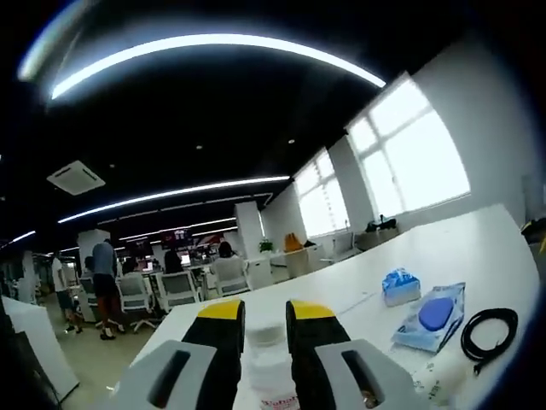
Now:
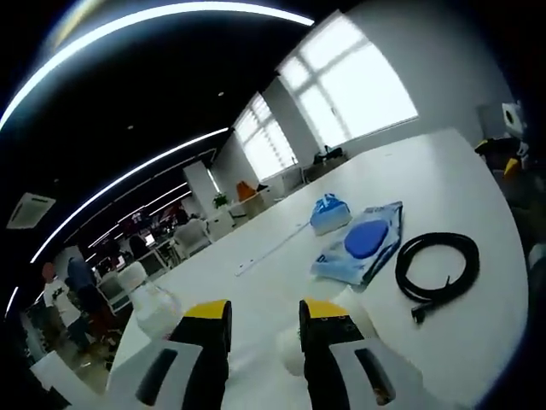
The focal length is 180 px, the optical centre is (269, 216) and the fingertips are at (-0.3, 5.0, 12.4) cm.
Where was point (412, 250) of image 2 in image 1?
[473, 323]
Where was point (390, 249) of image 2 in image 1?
[456, 323]
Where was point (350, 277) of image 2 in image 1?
[428, 345]
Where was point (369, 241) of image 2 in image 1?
[441, 316]
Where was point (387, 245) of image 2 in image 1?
[454, 320]
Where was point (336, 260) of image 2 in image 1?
[414, 331]
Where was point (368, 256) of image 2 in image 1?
[440, 329]
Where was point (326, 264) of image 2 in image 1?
[406, 334]
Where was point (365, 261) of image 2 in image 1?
[438, 333]
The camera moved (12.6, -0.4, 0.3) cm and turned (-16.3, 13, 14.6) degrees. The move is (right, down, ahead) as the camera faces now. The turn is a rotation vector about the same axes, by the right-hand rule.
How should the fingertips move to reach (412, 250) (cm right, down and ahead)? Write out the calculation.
Same point in image 1: (473, 323)
Lens distortion: too large to triangulate
Estimated depth: about 20.3 cm
Right of the camera: about 21.5 cm
Down from the camera: about 5.1 cm
From the fingertips = (right, down, depth) - fingertips = (21.5, 5.1, 20.3) - (-0.3, 5.0, 12.4) = (21.8, 0.1, 7.9) cm
Is that point where the fingertips would close? no
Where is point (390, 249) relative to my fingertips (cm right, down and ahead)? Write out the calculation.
Same point in image 1: (456, 323)
Lens distortion: too large to triangulate
Estimated depth: about 23.7 cm
Right of the camera: about 19.4 cm
Down from the camera: about 5.3 cm
From the fingertips = (right, down, depth) - fingertips = (19.4, 5.3, 23.7) - (-0.3, 5.0, 12.4) = (19.7, 0.3, 11.3) cm
Is that point where the fingertips would close? no
